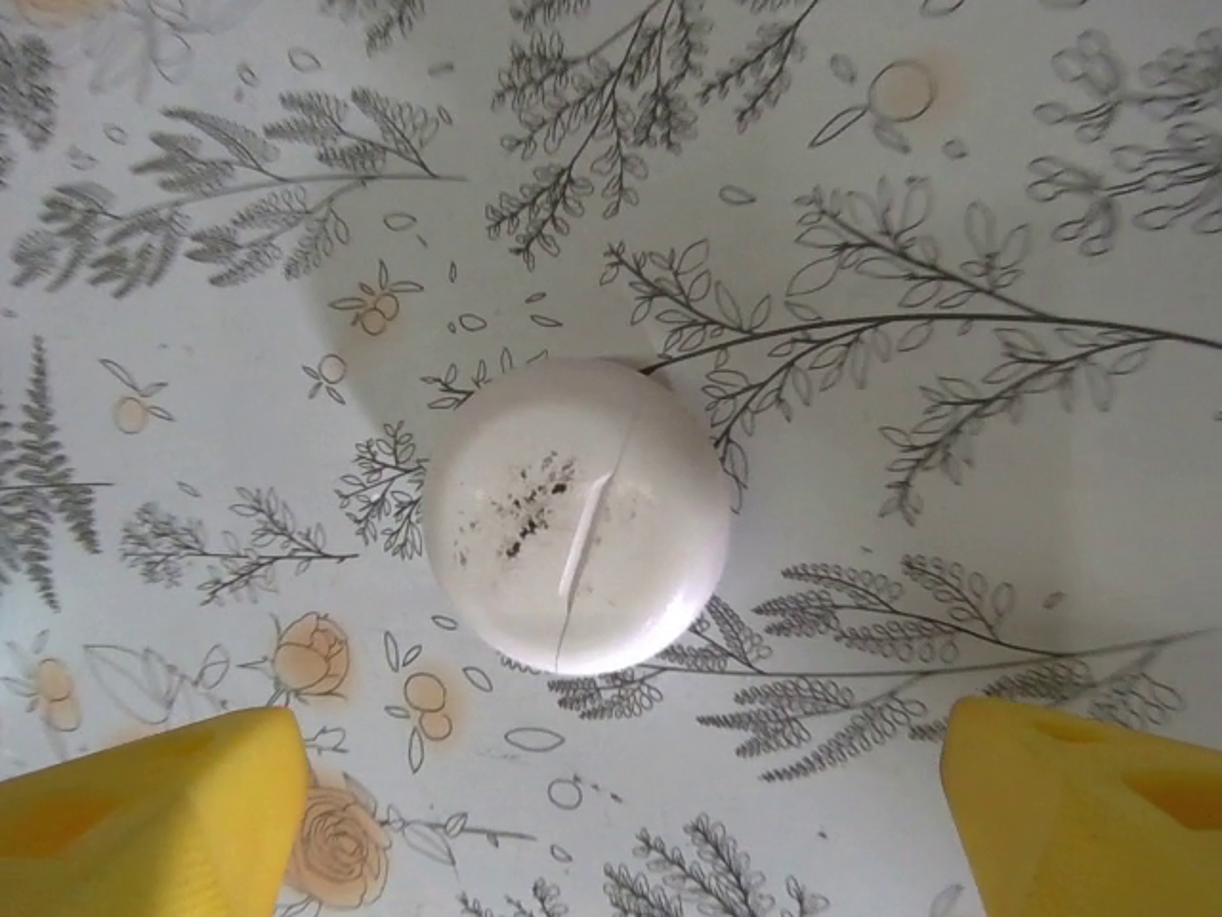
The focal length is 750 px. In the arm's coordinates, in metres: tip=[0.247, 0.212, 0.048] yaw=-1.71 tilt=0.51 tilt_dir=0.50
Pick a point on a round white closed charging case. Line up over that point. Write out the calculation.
Round white closed charging case: at (579, 512)
Going straight down, the gripper lands at: (688, 661)
Offset right in the image ~ -0.011 m
Offset up in the image ~ 0.027 m
Image right, in the arm's axes = (cos(yaw), sin(yaw)) = (cos(-1.71), sin(-1.71)) = (-0.139, -0.990)
Image up, in the arm's axes = (-sin(yaw), cos(yaw)) = (0.990, -0.139)
Move = offset right * image right + offset up * image up = -0.011 * (-0.139, -0.990) + 0.027 * (0.990, -0.139) = (0.028, 0.007) m
Goal = tip + move = (0.247, 0.212) + (0.028, 0.007) = (0.275, 0.219) m
Length of the move = sqrt(0.028**2 + 0.007**2) = 0.029 m
Lined up before the move (within 0.02 m)? 0.029 >= 0.02, so no
